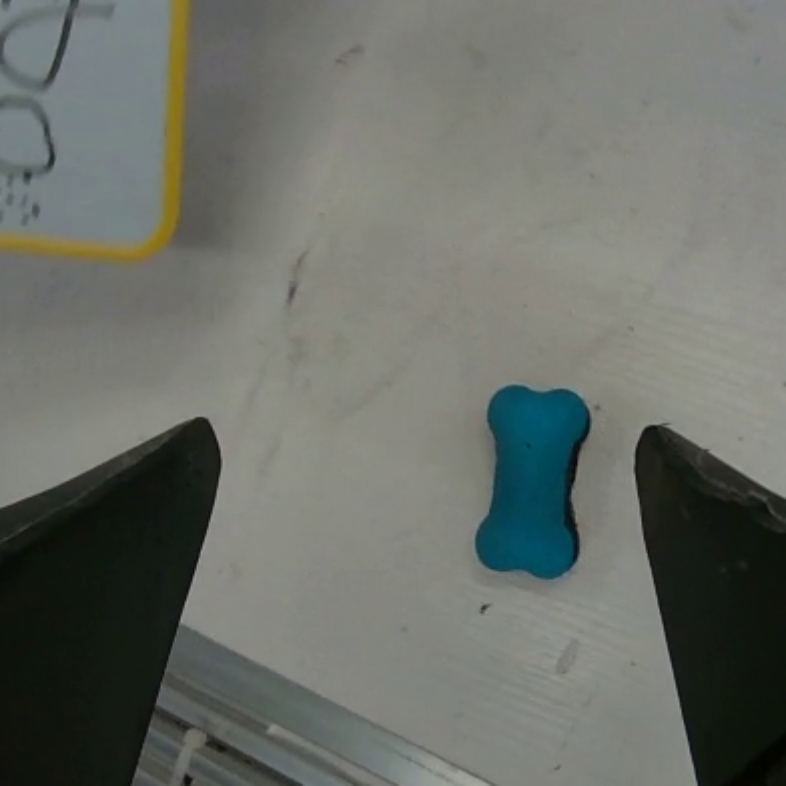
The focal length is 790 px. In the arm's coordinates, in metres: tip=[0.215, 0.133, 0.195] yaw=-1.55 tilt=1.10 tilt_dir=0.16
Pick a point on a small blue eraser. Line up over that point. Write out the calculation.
Small blue eraser: at (526, 534)
Going straight down, the gripper lands at: (552, 480)
Offset right in the image ≈ -0.010 m
Offset up in the image ≈ -0.020 m
Image right, in the arm's axes = (cos(yaw), sin(yaw)) = (cos(-1.55), sin(-1.55)) = (0.021, -1.000)
Image up, in the arm's axes = (-sin(yaw), cos(yaw)) = (1.000, 0.021)
Move = offset right × image right + offset up × image up = -0.010 × (0.021, -1.000) + (-0.020) × (1.000, 0.021) = (-0.020, 0.010) m
Target = tip + move = (0.215, 0.133) + (-0.020, 0.010) = (0.195, 0.143) m
Length of the move = √((-0.020)² + 0.010²) = 0.022 m
Lined up already (within 0.02 m)? 0.022 ≥ 0.02, so no
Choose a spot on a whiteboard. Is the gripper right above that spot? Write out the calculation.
Whiteboard: at (5, 3)
Going straight down, the gripper lands at: (552, 480)
Offset right in the image ≈ -0.162 m
Offset up in the image ≈ 0.153 m
Image right, in the arm's axes = (cos(yaw), sin(yaw)) = (cos(-1.55), sin(-1.55)) = (0.021, -1.000)
Image up, in the arm's axes = (-sin(yaw), cos(yaw)) = (1.000, 0.021)
Move = offset right × image right + offset up × image up = -0.162 × (0.021, -1.000) + 0.153 × (1.000, 0.021) = (0.150, 0.165) m
Target = tip + move = (0.215, 0.133) + (0.150, 0.165) = (0.365, 0.298) m
Length of the move = √(0.150² + 0.165²) = 0.223 m
Lined up (within 0.02 m)? 0.223 ≥ 0.02, so no
